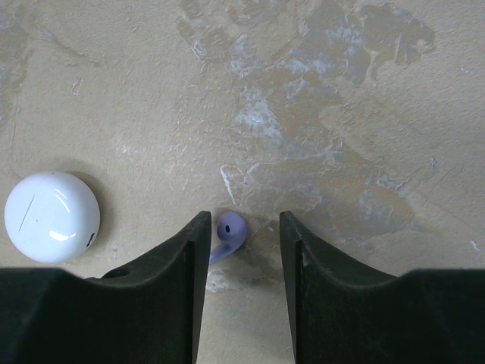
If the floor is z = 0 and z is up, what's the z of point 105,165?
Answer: 0.0cm
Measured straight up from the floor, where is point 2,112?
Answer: 0.0cm
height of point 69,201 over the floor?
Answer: 2.0cm
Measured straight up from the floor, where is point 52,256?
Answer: 1.8cm
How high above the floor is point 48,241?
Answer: 2.0cm
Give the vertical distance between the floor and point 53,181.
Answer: 1.8cm
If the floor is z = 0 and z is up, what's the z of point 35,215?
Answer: 2.1cm
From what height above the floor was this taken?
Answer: 15.4cm
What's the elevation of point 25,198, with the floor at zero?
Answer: 2.0cm
